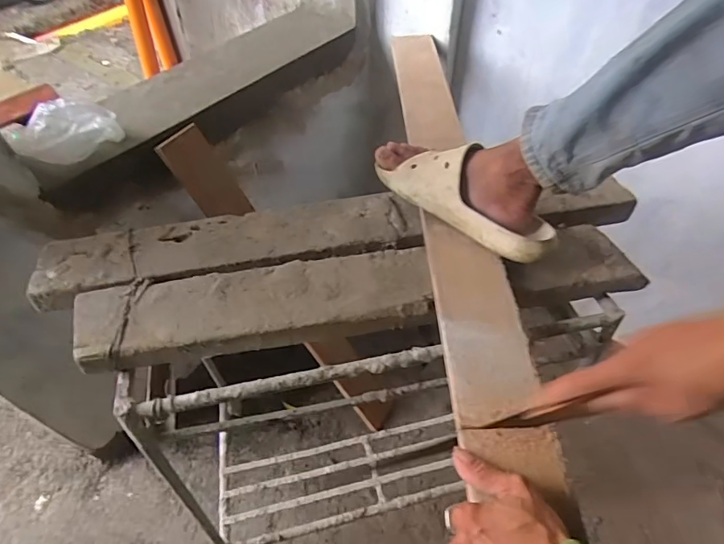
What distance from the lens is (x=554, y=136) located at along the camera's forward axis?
50.0cm

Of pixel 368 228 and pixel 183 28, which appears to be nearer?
pixel 368 228

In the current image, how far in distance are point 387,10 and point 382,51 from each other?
0.106 m

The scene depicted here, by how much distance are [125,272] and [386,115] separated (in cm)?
85.6

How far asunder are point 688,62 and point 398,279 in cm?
36.0

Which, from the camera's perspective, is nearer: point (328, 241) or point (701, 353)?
point (701, 353)

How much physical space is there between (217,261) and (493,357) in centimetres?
37.1

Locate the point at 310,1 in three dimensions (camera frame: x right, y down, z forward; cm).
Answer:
(-12.6, -65.9, 113.8)

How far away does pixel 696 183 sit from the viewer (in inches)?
36.62

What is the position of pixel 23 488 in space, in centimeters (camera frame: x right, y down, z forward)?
(-82.4, 52.6, 113.9)

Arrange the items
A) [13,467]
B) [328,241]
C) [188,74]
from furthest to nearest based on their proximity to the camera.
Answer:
[13,467] > [188,74] > [328,241]

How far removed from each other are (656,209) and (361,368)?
2.583ft

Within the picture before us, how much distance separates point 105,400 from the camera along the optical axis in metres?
0.952

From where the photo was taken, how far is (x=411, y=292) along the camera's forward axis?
57.9 centimetres

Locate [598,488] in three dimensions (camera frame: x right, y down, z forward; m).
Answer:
(0.543, 0.497, 1.072)

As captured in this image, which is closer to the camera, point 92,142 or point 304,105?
point 92,142

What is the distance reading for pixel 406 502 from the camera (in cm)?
90.2

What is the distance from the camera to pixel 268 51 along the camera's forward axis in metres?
1.001

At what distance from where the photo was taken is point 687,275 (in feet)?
3.297

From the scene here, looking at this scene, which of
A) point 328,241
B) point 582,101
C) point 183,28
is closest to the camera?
point 582,101

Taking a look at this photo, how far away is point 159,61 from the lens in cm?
181.9

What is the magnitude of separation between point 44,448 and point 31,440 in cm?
5.4

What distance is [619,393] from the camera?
0.371 metres
